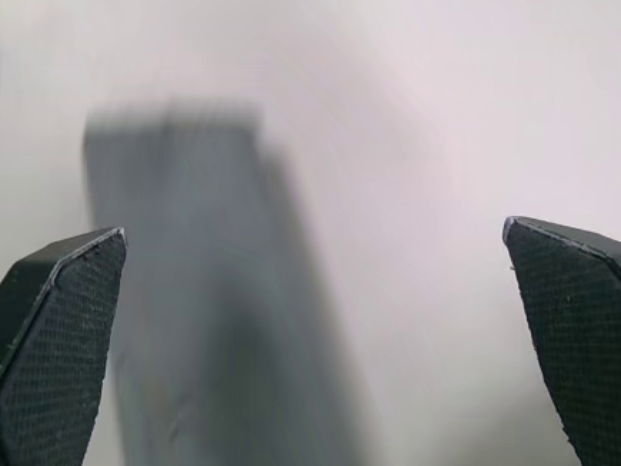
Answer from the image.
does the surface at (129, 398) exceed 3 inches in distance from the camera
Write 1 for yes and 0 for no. 1
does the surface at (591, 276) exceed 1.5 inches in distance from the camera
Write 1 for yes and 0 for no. 1
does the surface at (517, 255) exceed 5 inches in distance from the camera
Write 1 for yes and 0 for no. 0
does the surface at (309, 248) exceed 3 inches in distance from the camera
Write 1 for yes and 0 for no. 1
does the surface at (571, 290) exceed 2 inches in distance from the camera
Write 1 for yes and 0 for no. 1
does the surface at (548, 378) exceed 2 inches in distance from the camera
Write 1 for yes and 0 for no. 1
